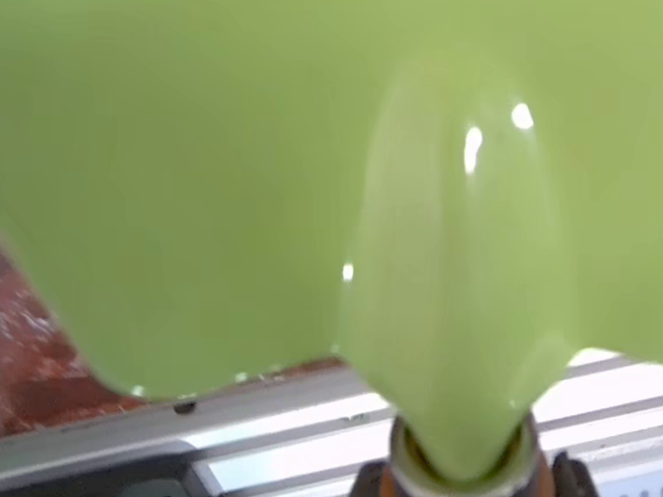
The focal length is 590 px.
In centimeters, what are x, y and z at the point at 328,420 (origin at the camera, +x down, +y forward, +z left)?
(7.0, 28.1, -0.3)

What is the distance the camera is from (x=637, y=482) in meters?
0.285

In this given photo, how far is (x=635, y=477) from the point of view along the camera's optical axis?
283 mm

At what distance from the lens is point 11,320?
0.265 metres

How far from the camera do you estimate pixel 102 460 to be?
0.306 meters

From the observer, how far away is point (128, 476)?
0.990ft

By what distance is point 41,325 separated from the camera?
0.871ft

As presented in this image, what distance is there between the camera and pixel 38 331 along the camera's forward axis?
267 mm

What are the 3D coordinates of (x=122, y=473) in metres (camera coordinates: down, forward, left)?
(0.089, 0.304, 0.085)

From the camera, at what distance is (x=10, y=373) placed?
28.2 cm

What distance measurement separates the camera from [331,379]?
268 millimetres
